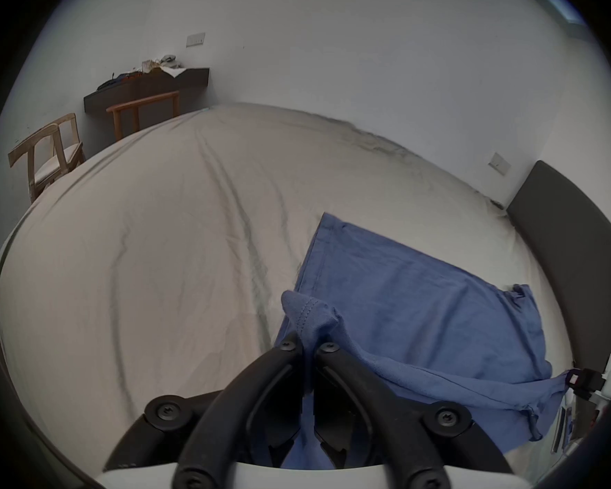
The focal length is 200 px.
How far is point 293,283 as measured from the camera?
0.734 feet

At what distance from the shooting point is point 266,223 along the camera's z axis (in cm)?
28.3

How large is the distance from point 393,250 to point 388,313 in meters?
0.122

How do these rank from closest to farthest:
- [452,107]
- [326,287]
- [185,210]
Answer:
[326,287] → [185,210] → [452,107]

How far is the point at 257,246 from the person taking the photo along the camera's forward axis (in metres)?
0.250

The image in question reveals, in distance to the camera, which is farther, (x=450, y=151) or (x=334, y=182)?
(x=450, y=151)

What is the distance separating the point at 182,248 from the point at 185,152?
0.327 meters

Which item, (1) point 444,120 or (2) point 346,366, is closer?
(2) point 346,366

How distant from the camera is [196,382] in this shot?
0.129 metres

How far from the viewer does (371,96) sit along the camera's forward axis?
0.836 m

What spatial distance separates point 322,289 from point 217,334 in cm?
12.6

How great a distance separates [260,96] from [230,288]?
126.3 cm

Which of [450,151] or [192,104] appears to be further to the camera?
[192,104]

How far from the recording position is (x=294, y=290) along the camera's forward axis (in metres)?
0.217

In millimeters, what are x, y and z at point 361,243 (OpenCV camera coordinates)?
(86, -2, 296)

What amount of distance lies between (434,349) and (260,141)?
2.055 feet

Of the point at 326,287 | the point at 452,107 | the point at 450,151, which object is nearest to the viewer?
the point at 326,287

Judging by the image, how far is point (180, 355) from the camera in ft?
0.461

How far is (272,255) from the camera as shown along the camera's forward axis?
0.246 meters

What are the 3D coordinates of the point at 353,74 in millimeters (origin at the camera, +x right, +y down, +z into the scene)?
(250, -918, 778)

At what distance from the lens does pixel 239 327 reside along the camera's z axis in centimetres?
17.5

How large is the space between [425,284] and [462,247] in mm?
233

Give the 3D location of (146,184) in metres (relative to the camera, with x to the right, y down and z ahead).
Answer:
(-0.311, -0.117, 0.292)
